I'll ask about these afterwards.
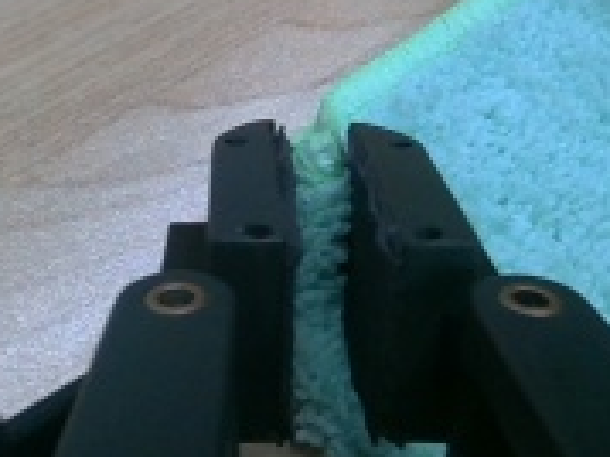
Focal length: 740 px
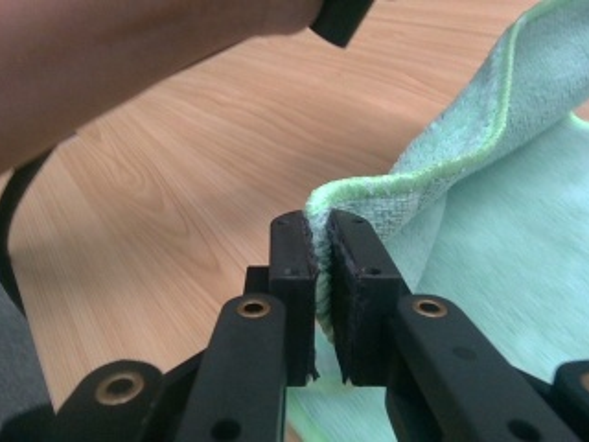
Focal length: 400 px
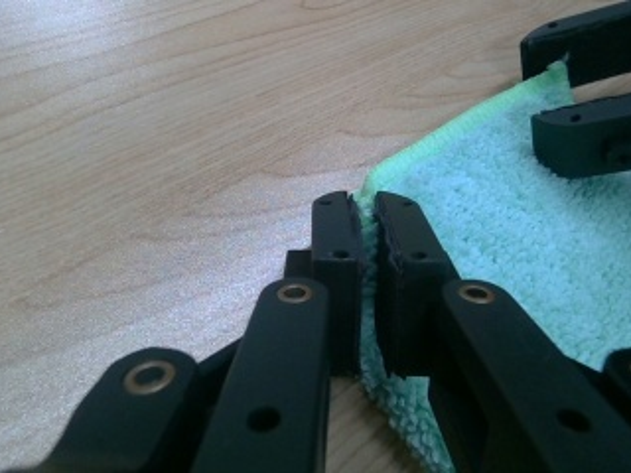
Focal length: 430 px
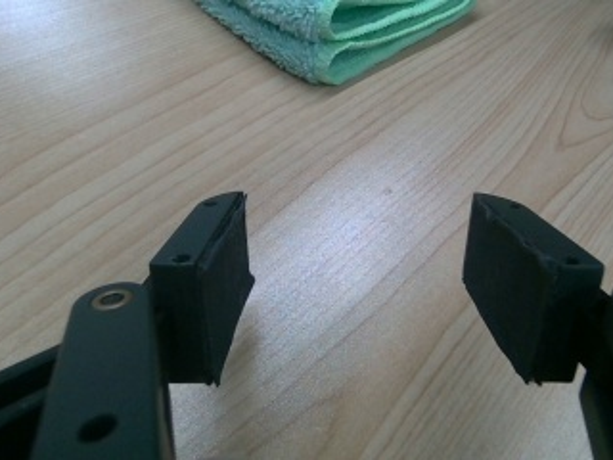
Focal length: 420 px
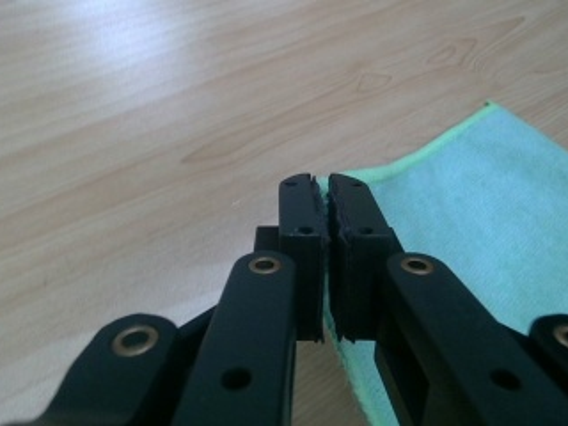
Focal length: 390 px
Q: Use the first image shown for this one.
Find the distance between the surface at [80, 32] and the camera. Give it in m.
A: 0.118
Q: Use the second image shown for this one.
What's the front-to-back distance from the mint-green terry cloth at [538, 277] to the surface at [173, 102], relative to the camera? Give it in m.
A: 0.221
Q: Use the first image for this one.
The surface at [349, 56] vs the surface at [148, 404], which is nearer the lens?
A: surface at [148, 404]
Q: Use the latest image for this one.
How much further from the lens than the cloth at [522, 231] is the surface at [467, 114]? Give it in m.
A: 0.043
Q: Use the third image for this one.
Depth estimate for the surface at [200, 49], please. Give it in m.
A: 0.132
